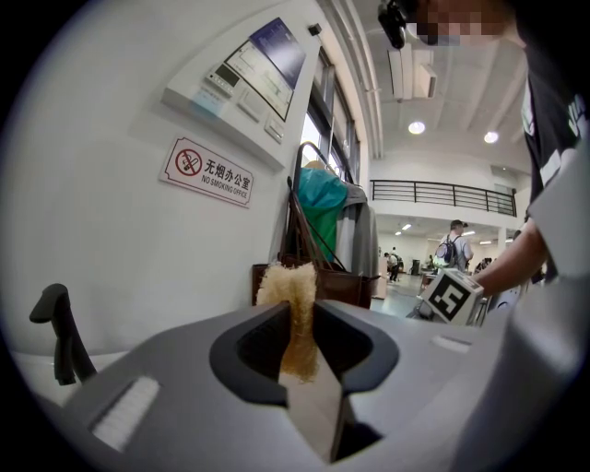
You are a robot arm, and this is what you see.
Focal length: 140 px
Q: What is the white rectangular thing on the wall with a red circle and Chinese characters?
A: It is a no-smoking office sign.
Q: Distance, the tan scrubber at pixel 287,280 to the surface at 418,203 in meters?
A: about 5.07 m
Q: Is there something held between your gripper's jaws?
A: Yes, a tan, rough-looking piece is held between them.
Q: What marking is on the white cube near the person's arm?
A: It has a black and white square marker pattern on its face.
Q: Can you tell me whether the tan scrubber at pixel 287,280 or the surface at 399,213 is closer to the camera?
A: the tan scrubber at pixel 287,280
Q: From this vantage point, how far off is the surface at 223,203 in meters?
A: about 0.35 m
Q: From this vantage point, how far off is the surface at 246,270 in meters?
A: about 0.43 m
